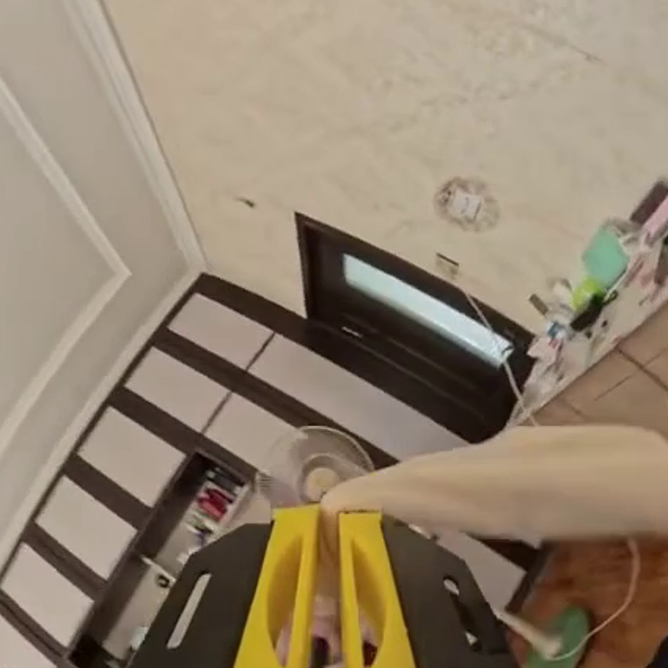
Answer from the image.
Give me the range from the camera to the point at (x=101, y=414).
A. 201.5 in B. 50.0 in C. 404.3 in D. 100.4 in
D.
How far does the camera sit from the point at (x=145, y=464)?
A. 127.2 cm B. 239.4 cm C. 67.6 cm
B.
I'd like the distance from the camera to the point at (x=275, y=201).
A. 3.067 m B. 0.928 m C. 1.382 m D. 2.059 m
D.
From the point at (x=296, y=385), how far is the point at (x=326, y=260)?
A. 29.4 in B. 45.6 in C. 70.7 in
A.
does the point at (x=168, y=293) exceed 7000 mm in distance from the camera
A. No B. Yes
A.
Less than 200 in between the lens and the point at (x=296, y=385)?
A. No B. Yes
B.
